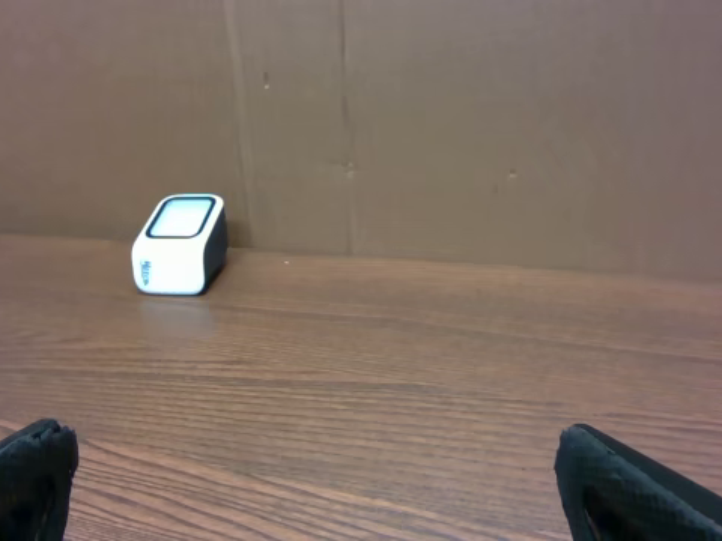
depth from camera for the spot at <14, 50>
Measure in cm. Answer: The spot at <14, 50> sits about 66.6 cm away.
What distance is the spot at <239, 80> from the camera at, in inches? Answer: Roughly 23.6 in.
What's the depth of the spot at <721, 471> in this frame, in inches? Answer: Depth: 12.9 in.
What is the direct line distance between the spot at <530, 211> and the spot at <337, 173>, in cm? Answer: approx 23.7 cm
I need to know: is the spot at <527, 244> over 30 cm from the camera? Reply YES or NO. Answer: YES.
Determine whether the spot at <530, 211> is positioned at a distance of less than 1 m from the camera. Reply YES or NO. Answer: YES.
